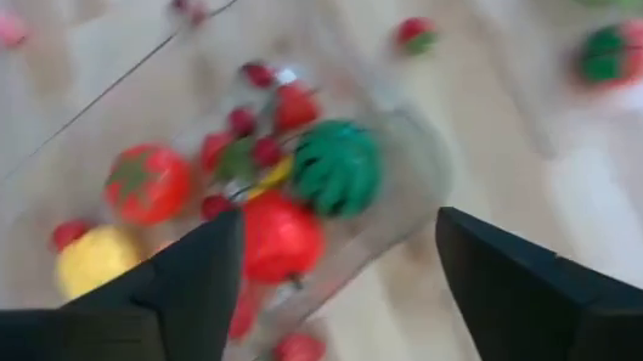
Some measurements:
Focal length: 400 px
Tell me the sideways offset of the produce @ [147, 182] relative to the end effector. No need to be exact.
Answer:
12 cm left
If the gripper moves 20 cm in the direction it points, is it still short of the red strawberry @ [300, 350], or not?
Answer:
nope
How far do I shift left or right to line up with the red berry @ [265, 152]? No need to be exact.
Answer:
4 cm left
What left-right and up-down translation of the end effector aligns it with the red strawberry @ [300, 350], leaving depth alone? No need to be exact.
Answer:
2 cm left / 15 cm down
Could you estimate how far the green fruit @ [336, 175] is from the fingertips of the gripper? No need to be exact.
Answer:
approximately 12 cm
What is the remaining forward travel for the fingers to reach the produce @ [147, 182]? No need to be exact.
Answer:
approximately 13 cm
